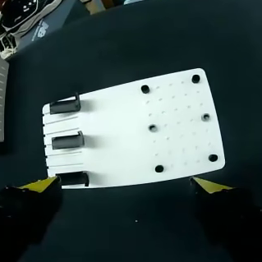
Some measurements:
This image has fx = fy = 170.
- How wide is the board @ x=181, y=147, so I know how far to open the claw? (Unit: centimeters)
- 15.8 cm
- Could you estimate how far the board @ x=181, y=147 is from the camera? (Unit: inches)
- 9.5 in
